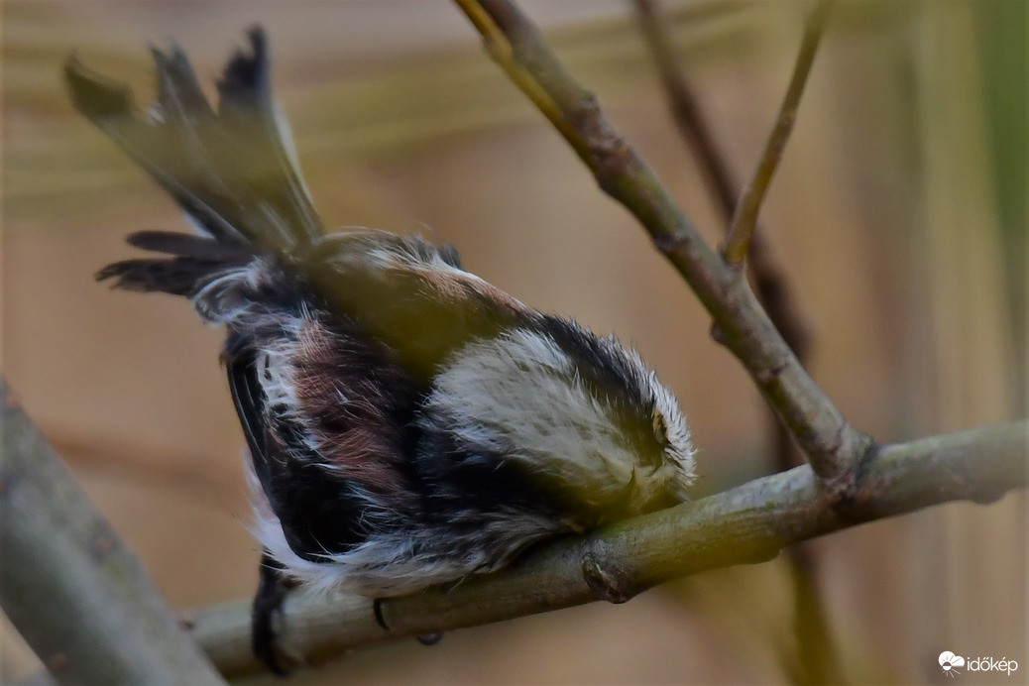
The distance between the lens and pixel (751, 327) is 6.1in.
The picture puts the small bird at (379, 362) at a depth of 7.7in.
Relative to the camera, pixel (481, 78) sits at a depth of 9.4in.
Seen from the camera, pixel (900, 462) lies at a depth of 6.1in.
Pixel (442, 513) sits 7.6in from the camera.
